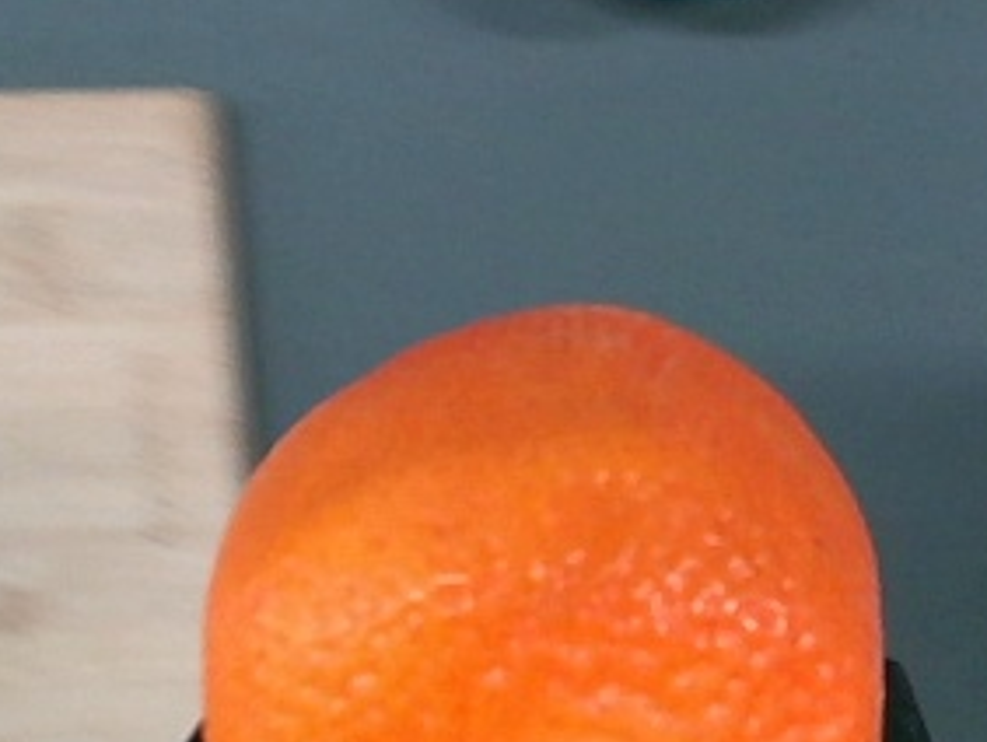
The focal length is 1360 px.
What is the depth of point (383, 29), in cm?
44.3
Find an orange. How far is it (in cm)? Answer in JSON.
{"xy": [544, 621], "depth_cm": 11.3}
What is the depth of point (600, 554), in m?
0.12
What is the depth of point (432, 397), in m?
0.13
